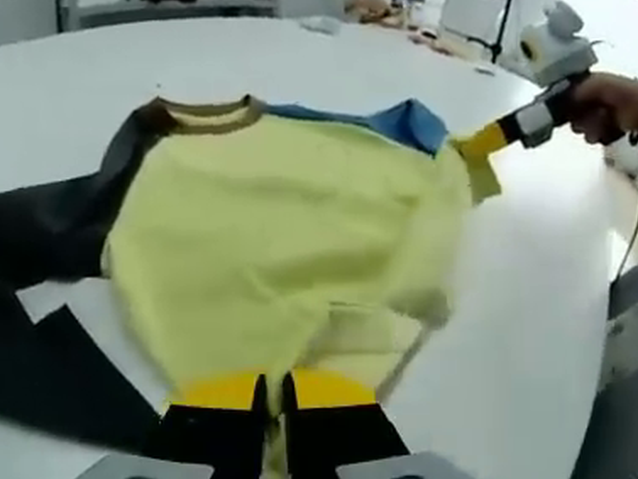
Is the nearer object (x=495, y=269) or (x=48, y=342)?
(x=48, y=342)

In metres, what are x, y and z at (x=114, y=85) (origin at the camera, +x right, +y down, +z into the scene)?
(-0.283, -0.214, 0.410)

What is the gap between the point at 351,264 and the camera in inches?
9.25

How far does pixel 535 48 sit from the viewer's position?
10.49 inches

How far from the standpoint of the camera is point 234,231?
0.238m

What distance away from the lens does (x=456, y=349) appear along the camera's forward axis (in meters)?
0.209

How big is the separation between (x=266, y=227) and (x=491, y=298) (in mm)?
178

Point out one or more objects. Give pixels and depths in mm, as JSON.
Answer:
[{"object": "garment", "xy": [285, 246], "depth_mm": 235}]

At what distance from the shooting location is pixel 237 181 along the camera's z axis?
0.282m

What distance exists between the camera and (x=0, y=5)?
119.0 cm

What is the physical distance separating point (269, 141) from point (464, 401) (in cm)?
28.7

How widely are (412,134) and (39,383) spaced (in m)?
0.440

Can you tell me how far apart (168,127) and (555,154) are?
69.6 centimetres

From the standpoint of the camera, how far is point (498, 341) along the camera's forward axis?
0.726ft

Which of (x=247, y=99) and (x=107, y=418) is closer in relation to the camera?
(x=107, y=418)

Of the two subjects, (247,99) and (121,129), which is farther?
(247,99)

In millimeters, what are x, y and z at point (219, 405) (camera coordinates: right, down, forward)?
(-25, 44, 85)

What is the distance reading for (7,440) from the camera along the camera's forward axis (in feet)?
0.326
